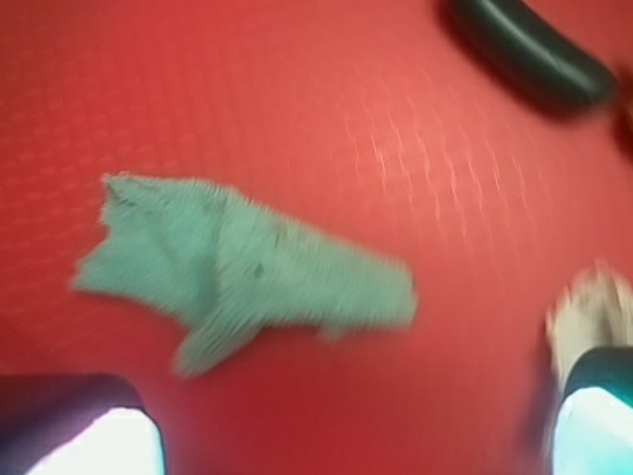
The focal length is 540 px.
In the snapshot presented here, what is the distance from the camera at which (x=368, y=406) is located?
193mm

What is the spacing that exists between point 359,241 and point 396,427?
0.222 ft

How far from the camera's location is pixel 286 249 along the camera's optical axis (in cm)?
18.9

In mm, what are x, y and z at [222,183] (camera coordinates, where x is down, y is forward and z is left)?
(-20, 195, 35)

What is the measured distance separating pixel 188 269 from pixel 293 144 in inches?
2.31

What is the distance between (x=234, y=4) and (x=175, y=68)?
33mm

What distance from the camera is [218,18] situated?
0.20m

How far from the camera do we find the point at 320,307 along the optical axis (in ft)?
0.62

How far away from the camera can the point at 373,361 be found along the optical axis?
0.19 m

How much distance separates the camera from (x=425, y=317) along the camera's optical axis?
0.19 meters

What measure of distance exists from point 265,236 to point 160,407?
73 millimetres

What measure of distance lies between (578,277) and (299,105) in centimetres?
12.0

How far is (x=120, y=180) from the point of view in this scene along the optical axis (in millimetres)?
197

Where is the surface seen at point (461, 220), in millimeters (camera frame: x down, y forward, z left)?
(-6, 191, -52)

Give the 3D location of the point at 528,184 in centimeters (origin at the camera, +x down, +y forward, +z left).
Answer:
(-1.9, 19.0, -7.7)

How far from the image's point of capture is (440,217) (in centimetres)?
19.1

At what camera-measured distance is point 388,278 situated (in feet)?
0.63

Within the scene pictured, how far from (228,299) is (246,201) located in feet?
0.12
